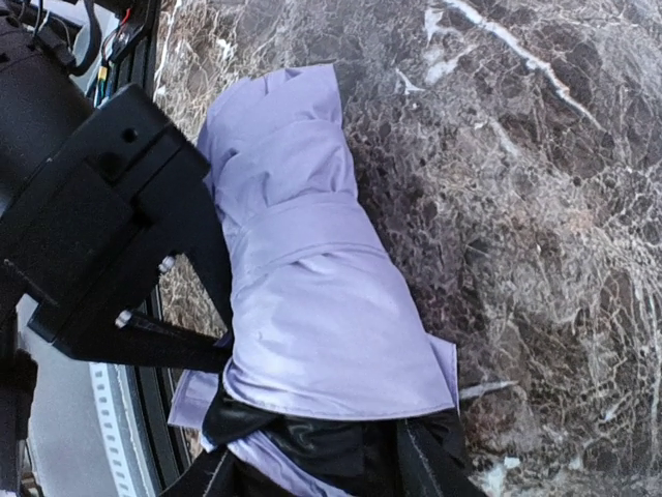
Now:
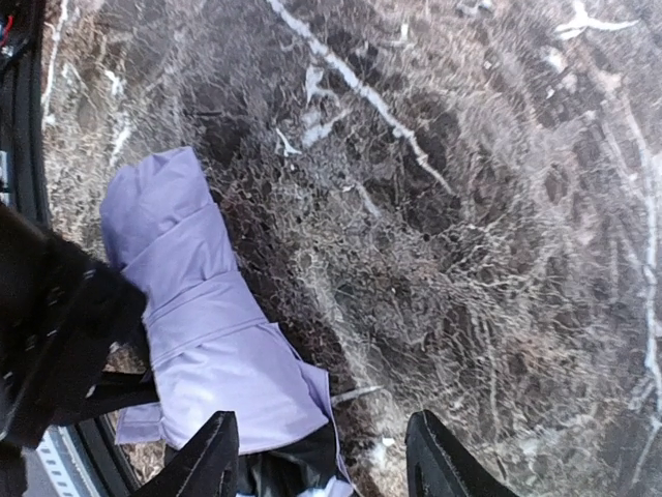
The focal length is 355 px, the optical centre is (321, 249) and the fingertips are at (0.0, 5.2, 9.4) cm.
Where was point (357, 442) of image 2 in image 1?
[471, 459]
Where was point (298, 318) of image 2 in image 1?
[416, 282]
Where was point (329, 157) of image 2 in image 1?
[456, 93]
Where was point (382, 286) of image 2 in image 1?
[524, 242]
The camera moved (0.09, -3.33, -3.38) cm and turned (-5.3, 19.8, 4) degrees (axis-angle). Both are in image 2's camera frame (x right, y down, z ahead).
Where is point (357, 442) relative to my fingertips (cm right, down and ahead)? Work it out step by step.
In image 1: (471, 459)
Lens distortion: large, but it mostly cancels out here
Corrected for the turn = (471, 459) rotated by (5.3, -19.8, -4) degrees = (348, 397)
Shift in y = 397 − 442 = -45 px
Pixels from centre = 397 − 249 = 148 px
Depth = (focal length × move down − pixels from centre × move ahead) / shift = (355 × (-3.33) − 148 × (-3.38)) / (-45) = (-1182.15 − (-500.24)) / (-45) = -681.91 / (-45) = 15.2 cm
Right of the camera ≈ 1.7 cm
Down from the camera ≈ 9.3 cm
Offset = (right, down, depth) − fingertips = (1.7, 9.3, 15.2) − (0.0, 5.2, 9.4) = (1.7, 4.1, 5.8) cm
Would the fingertips close on that exact spot? no
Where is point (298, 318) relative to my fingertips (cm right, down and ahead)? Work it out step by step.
In image 1: (416, 282)
Lens distortion: small
Corrected for the turn = (416, 282) rotated by (5.3, -19.8, -4) degrees = (292, 246)
Shift in y = 246 − 318 = -72 px
Pixels from centre = 246 − 249 = -3 px
Depth = (focal length × move down − pixels from centre × move ahead) / shift = (355 × (-3.33) − (-3) × (-3.38)) / (-72) = (-1182.15 − 10.14) / (-72) = -1192.29 / (-72) = 16.6 cm
Right of the camera = (x − centre x) × depth / focal length = (298 − 321) × 16.6 / 355 = -1.1 cm
Down from the camera = (y − centre y) × depth / focal length = (318 − 249) × 16.6 / 355 = 3.2 cm
Offset = (right, down, depth) − fingertips = (-1.1, 3.2, 16.6) − (0.0, 5.2, 9.4) = (-1.1, -2.0, 7.2) cm
Would the fingertips close on that exact spot? no
